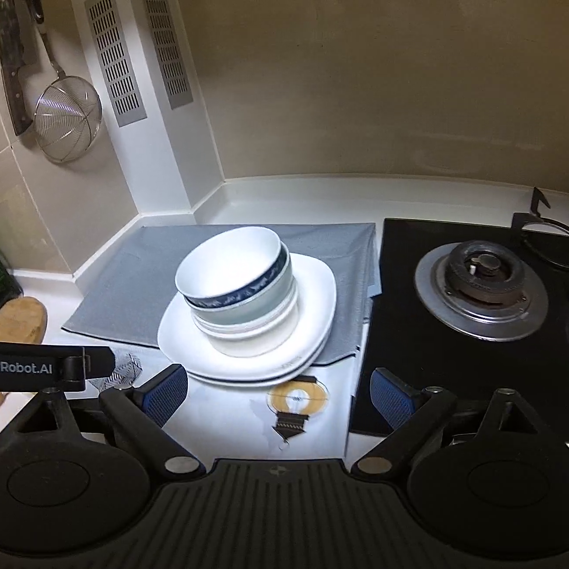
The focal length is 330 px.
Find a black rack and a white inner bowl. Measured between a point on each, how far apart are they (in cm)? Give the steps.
Black rack: at (6, 287), depth ≈ 64.0 cm
White inner bowl: at (234, 258), depth ≈ 36.7 cm
Gap in the image plane ≈ 65.7 cm
Depth gap = 64.0 − 36.7 = 27.3 cm
Straight-line distance = √(gap in the image plane² + depth gap²) = √(65.7² + 27.3²) = 71.1 cm
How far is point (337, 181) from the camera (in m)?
0.70
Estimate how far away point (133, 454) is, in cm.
6.4
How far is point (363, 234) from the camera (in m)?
0.56
